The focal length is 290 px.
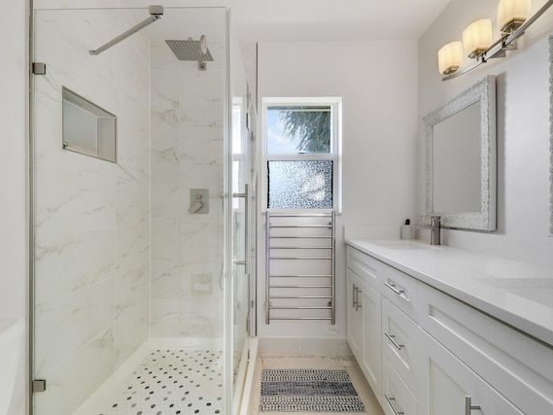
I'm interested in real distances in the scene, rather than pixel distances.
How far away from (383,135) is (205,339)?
197cm

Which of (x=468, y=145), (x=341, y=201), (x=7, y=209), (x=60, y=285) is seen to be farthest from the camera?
(x=341, y=201)

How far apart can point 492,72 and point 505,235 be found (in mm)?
868

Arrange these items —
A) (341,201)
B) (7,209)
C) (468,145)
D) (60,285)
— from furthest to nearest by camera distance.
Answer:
1. (341,201)
2. (468,145)
3. (60,285)
4. (7,209)

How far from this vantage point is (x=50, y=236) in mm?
1284

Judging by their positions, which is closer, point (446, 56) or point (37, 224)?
point (37, 224)

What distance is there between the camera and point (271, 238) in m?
2.37

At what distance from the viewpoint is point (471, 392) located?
824mm

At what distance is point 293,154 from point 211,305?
149 centimetres

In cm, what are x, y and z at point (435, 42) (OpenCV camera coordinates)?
(114, -118, 213)

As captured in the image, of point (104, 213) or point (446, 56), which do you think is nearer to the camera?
point (104, 213)

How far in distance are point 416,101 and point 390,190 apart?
738 mm

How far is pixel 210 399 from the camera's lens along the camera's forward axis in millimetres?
1335

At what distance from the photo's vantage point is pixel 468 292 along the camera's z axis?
82cm

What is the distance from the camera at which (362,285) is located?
74.1 inches

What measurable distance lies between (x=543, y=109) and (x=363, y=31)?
4.68 ft

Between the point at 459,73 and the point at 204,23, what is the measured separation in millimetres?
1440

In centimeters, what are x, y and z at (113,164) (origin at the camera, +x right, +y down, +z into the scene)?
(-87, -23, 154)

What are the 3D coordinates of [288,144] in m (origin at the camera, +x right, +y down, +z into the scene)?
(0.10, -0.54, 2.50)

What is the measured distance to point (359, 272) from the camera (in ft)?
6.48

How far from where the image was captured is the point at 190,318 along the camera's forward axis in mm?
1504

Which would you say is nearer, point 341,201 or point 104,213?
point 104,213

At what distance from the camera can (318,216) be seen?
2381mm
